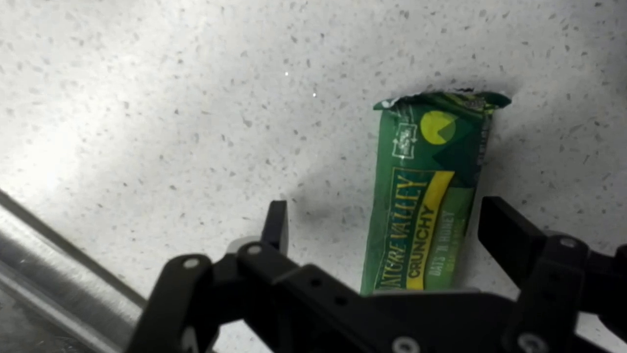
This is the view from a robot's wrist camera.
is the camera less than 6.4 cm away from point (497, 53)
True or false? false
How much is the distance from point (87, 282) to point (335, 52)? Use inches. That's roughly 6.6 in.
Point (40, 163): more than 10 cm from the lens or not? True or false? true
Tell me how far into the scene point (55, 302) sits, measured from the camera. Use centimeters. Looks like 18.7 cm.
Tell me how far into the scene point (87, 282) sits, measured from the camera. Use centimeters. It's 18.3 cm away.
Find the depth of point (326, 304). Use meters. Looks like 0.081 m.
